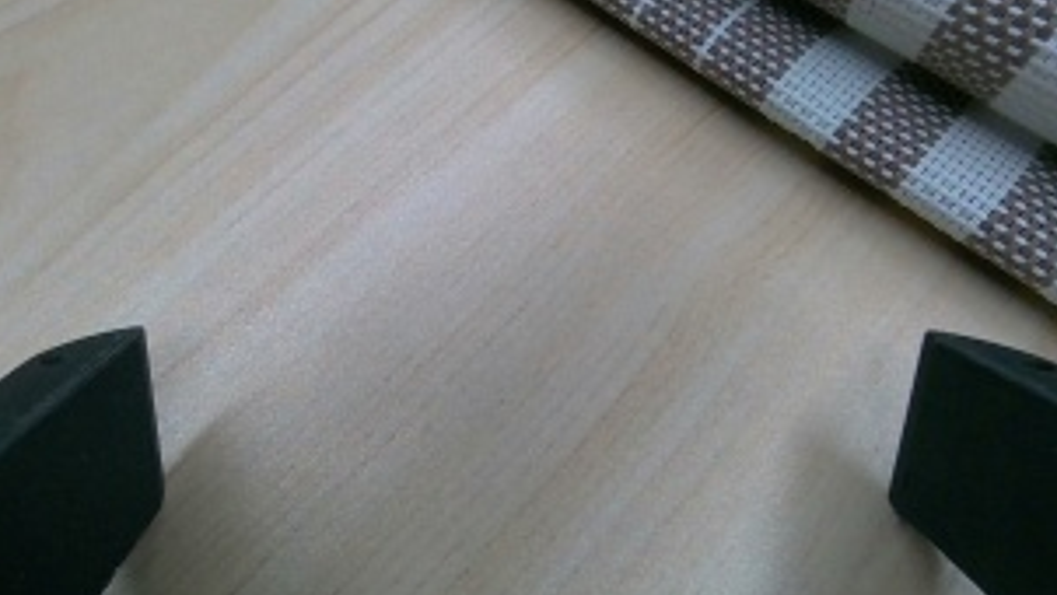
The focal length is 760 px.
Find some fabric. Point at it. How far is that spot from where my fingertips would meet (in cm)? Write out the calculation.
Where the fingertips would meet: pixel (523, 355), depth ≈ 11.4 cm
Fabric: pixel (1002, 190), depth ≈ 10.6 cm
Ahead = object depth − fingertip depth = 10.6 − 11.4 = -0.8 cm
Right of the fingertips ≈ 6.7 cm
Down from the fingertips ≈ -2.3 cm
Straight-line distance = √(ahead² + right² + down²) = √((-0.8)² + 6.7² + (-2.3)²) = 7.1 cm
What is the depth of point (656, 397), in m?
0.104
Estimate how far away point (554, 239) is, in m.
0.115
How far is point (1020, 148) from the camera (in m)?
0.106
